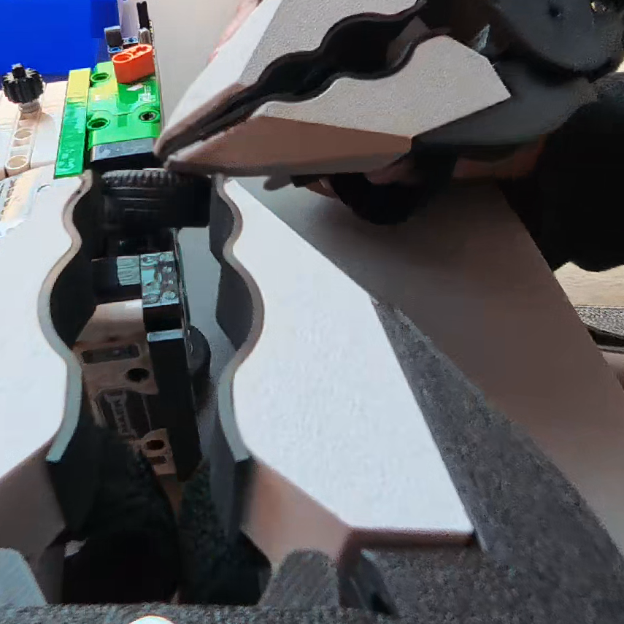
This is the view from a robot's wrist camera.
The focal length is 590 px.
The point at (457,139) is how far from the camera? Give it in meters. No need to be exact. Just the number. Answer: 0.17
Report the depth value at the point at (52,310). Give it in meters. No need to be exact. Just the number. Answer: 0.09
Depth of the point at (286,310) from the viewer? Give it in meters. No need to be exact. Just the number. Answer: 0.10
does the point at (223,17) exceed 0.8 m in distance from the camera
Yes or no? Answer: no
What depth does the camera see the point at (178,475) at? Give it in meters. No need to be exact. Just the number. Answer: 0.17
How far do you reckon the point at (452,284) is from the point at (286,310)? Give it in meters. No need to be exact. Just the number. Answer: 0.18
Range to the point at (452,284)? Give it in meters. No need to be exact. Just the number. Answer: 0.27
